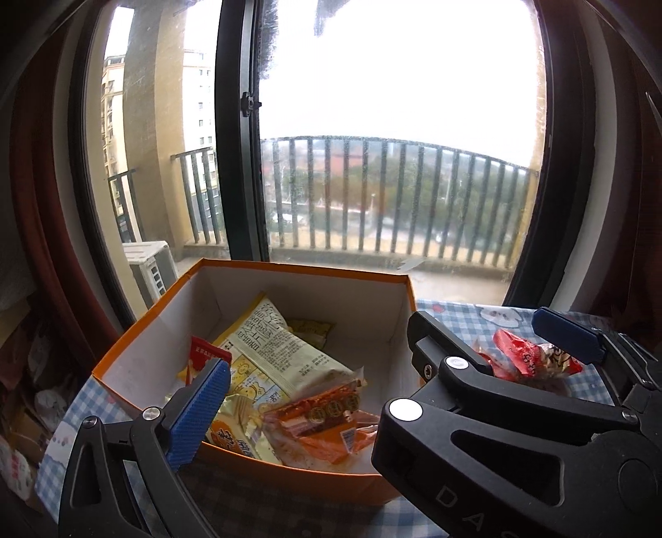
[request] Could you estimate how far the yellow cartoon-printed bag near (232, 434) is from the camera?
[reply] approx. 6.4 in
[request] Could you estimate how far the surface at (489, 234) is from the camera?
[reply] approx. 22.0 in
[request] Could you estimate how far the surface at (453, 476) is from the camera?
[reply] approx. 1.5 in
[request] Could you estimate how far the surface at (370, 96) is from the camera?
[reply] approx. 17.0 in
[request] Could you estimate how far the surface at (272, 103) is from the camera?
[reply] approx. 18.2 in
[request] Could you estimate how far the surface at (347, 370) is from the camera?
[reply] approx. 9.0 in
